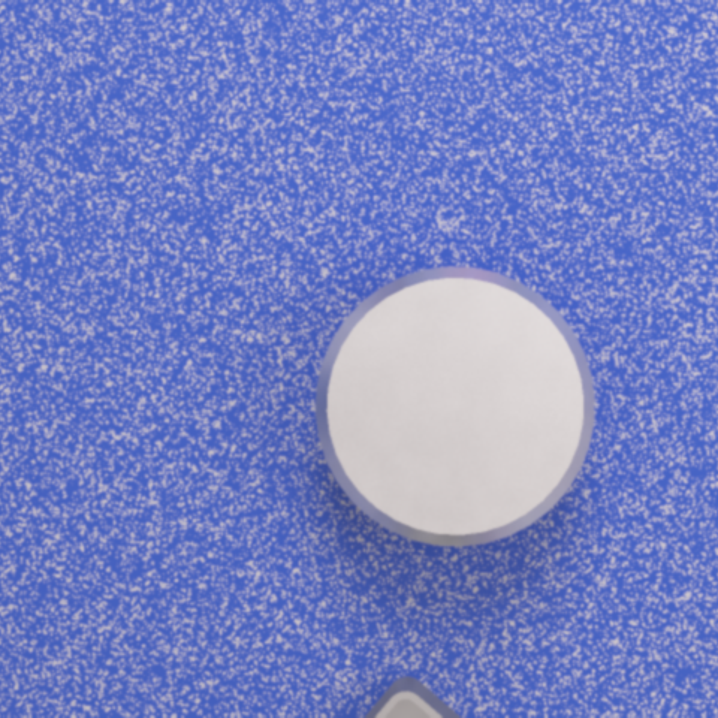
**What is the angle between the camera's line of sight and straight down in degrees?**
5

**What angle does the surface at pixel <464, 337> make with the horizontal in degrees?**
0

